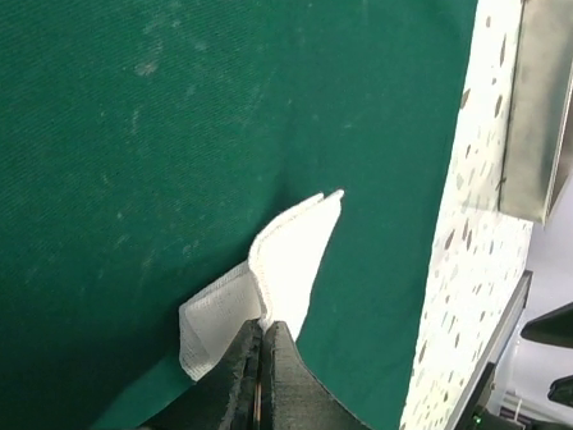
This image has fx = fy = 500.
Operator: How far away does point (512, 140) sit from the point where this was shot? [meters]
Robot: About 0.448 meters.
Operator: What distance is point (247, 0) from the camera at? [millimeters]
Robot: About 134 millimeters.
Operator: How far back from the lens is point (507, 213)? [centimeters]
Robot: About 48.9 centimeters.
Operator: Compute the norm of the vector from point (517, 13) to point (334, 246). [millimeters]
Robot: About 279 millimeters.
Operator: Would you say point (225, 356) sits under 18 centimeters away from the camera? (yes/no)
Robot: Yes.
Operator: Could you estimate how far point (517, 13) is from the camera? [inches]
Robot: About 14.9 inches.
